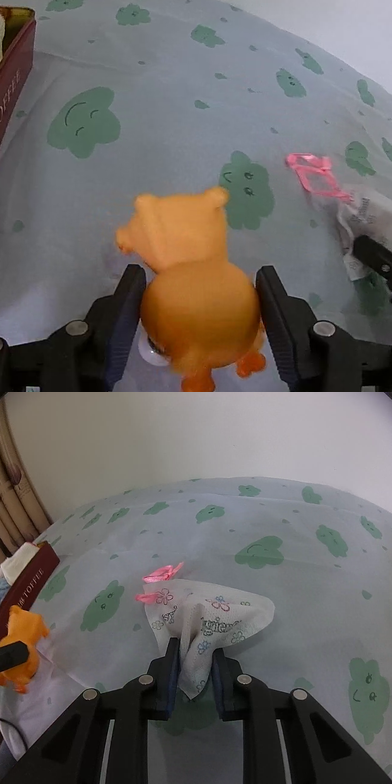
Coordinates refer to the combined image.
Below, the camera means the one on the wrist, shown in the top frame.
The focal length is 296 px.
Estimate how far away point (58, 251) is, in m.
0.14
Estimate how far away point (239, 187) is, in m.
0.21
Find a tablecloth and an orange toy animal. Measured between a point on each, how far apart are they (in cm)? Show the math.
Tablecloth: pixel (157, 77), depth ≈ 25.3 cm
Orange toy animal: pixel (193, 284), depth ≈ 10.0 cm
Offset across the image ≈ 14.0 cm
Depth offset = 25.3 - 10.0 = 15.3 cm
Total distance = √(offset across the image² + depth offset²) = √(14.0² + 15.3²) = 20.7 cm
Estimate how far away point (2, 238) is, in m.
0.13
